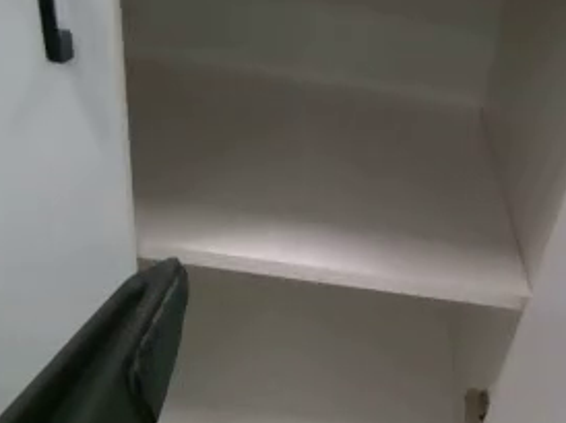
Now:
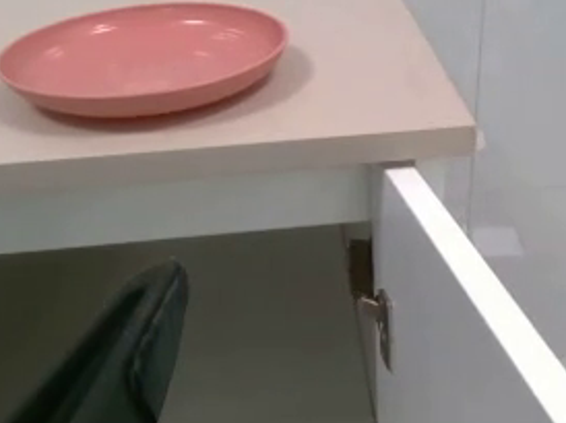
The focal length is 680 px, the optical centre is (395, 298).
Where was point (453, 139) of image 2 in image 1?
out of view
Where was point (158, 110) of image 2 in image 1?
out of view
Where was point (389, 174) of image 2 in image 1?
out of view
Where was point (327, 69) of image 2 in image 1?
out of view
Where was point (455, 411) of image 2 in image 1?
out of view
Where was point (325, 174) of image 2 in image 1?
out of view
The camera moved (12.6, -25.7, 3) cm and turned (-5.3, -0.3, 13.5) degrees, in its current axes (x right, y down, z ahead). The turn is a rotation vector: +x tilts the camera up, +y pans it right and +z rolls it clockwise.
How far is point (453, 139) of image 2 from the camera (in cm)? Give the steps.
In image 1: out of view, so can't triangulate
Depth by eye ≈ 35.1 cm
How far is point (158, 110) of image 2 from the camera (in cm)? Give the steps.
In image 1: out of view, so can't triangulate
Depth by eye ≈ 35.6 cm
